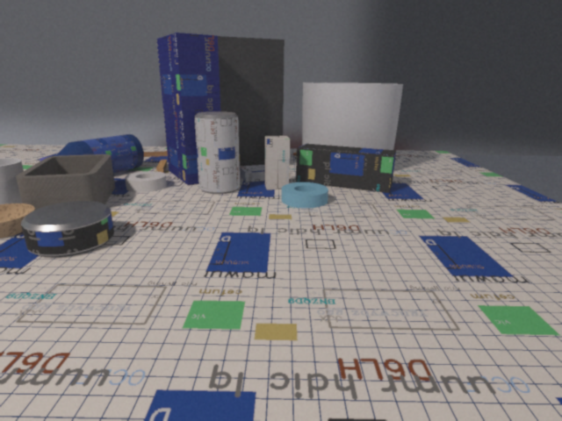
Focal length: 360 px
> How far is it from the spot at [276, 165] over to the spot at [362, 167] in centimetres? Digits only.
14.1
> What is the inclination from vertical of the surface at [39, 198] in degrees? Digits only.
0
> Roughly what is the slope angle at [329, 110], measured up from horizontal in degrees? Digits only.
89
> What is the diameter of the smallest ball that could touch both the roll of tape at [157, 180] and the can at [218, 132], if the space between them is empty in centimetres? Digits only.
5.9
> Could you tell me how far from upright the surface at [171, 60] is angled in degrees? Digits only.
0
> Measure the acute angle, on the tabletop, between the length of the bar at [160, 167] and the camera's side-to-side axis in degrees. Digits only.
79
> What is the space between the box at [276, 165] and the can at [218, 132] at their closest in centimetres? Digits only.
4.4
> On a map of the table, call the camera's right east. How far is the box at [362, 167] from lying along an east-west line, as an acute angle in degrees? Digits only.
21
